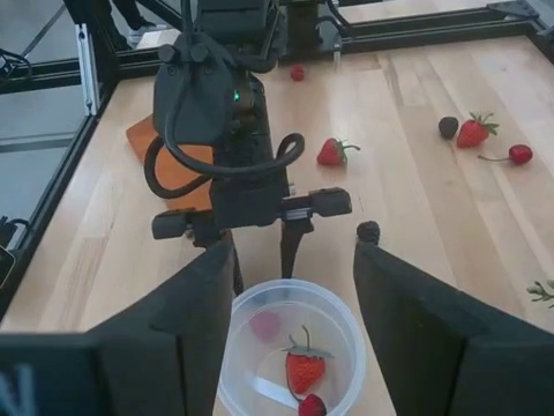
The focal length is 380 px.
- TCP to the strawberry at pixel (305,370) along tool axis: 0.141 m
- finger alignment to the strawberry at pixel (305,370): right: 0.027 m and down: 0.174 m
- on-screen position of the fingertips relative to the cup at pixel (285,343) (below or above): above
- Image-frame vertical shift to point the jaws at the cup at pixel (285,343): down
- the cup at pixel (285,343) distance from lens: 0.326 m
